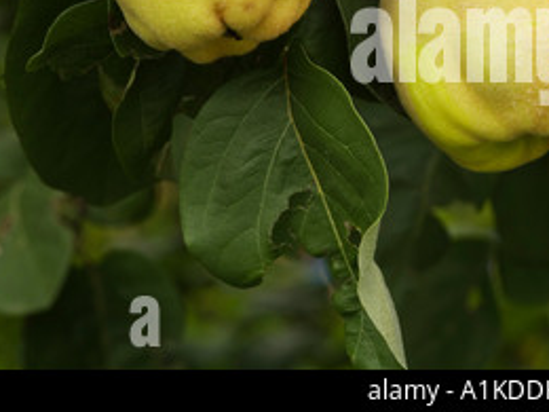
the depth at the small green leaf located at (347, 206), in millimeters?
The small green leaf located at (347, 206) sits about 644 mm away.
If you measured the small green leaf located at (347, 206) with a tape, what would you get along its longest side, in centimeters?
Approximately 10.0 cm.
